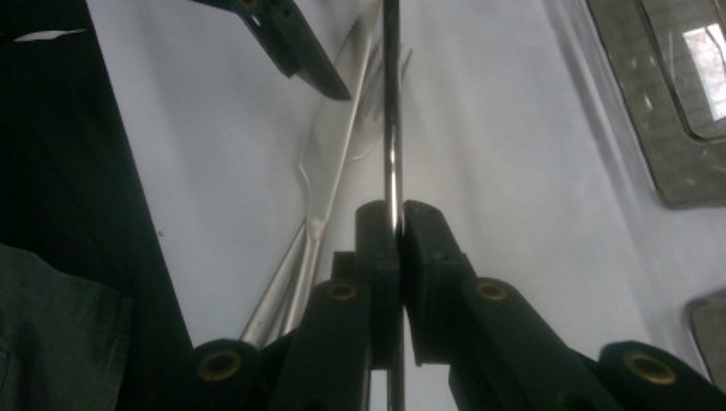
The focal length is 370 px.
**Ranking the shiny metal stick @ [391, 110] and point [617, 122] by distance from the camera, which comes out farther?**
point [617, 122]

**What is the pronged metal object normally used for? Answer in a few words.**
Picking up food to eat

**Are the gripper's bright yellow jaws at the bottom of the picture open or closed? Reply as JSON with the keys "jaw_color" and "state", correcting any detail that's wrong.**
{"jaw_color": "black, not bright yellow", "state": "closed around a thin metal object"}

**Can you tell me whether point [427, 216] or point [559, 244] is closer to the camera?**
point [427, 216]

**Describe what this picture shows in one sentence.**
A black gripper holds a thin shiny metal piece upright in the view, above a knife and fork lying on a pale surface, with clear plastic containers at the right.

